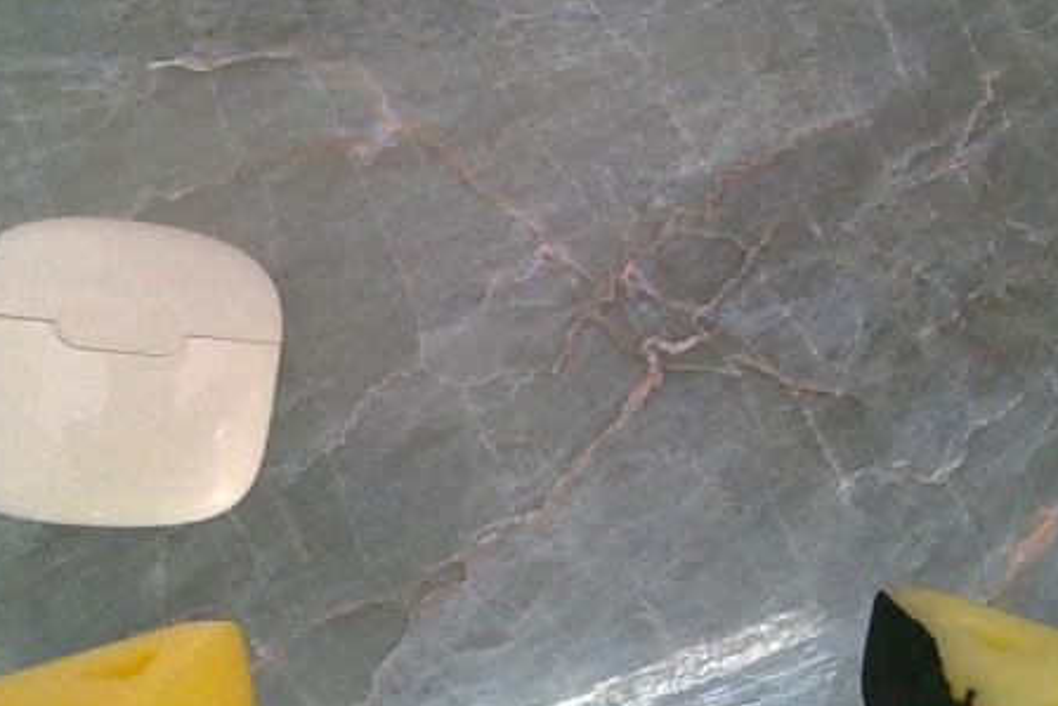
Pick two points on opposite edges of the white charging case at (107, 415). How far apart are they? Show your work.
Actual size ≈ 4.5 cm
Opposite edges: (95, 525), (129, 220)
Apparent size = √((129 − 95)² + (525 − 220)²) = 307 px
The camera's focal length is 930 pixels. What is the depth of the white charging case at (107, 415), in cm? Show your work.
Depth = focal length × actual size ÷ apparent size = 930 × 4.5 ÷ 307 = 13.6 cm
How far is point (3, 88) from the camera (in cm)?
14.6
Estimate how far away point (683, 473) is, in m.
0.185
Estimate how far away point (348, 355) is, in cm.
16.3
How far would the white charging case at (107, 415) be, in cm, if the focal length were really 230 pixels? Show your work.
Depth = focal length × actual size ÷ apparent size = 230 × 4.5 ÷ 307 = 3.4 cm
